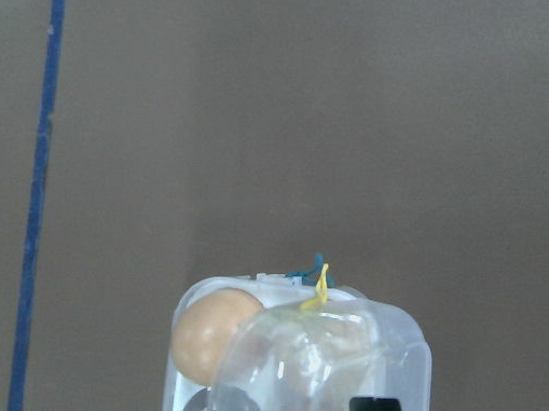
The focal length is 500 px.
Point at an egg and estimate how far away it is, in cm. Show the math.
Pixel: (205, 329)
Opposite edges: (184, 312), (228, 342)
Size in the image = √((228 − 184)² + (342 − 312)²) = 53 px
Real size ≈ 2.6 cm
Depth = focal length × real size ÷ size in the image = 500 × 2.6 ÷ 53 = 24.5 cm
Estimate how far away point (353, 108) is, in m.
0.288
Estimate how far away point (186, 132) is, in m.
0.305
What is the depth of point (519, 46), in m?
0.276
